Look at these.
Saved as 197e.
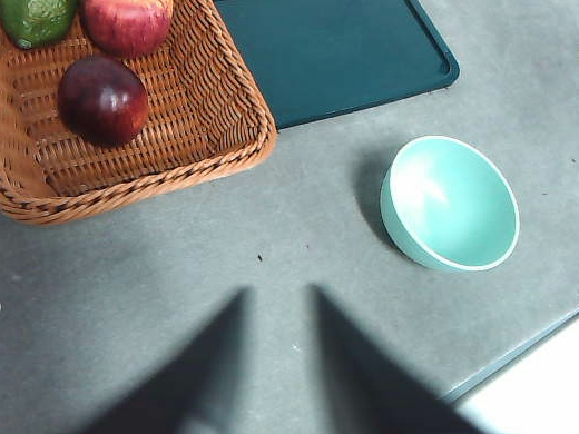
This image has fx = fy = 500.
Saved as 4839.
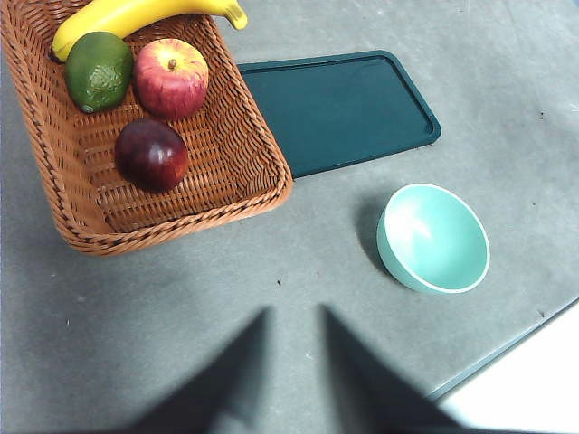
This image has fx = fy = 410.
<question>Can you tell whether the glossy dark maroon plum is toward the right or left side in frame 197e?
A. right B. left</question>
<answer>B. left</answer>
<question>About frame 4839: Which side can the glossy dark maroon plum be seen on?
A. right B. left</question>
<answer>B. left</answer>
